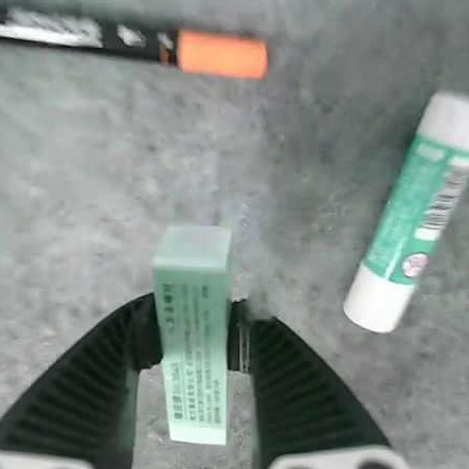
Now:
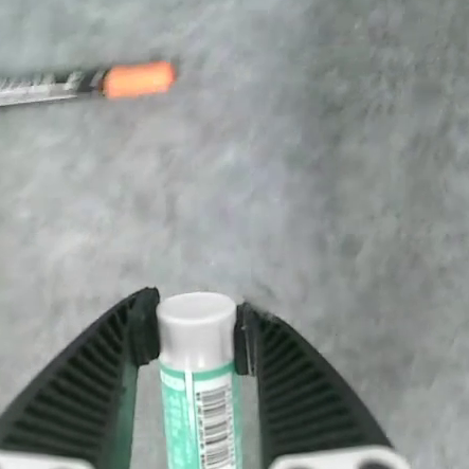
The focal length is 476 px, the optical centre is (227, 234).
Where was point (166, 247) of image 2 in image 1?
hidden
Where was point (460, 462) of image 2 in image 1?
out of view
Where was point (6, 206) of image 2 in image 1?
[6, 176]
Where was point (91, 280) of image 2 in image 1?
[98, 286]
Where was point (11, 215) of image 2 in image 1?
[9, 188]
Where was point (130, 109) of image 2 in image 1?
[199, 88]
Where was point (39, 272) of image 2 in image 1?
[34, 265]
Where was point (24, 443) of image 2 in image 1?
on the gripper
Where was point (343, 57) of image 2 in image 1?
out of view
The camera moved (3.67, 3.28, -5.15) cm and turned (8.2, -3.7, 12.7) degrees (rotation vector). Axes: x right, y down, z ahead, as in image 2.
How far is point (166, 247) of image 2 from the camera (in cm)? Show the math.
Match in image 1: hidden, so can't triangulate
Depth by eye ≈ 22.9 cm
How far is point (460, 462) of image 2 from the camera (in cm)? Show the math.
Match in image 1: out of view, so can't triangulate
Depth by eye ≈ 25.4 cm
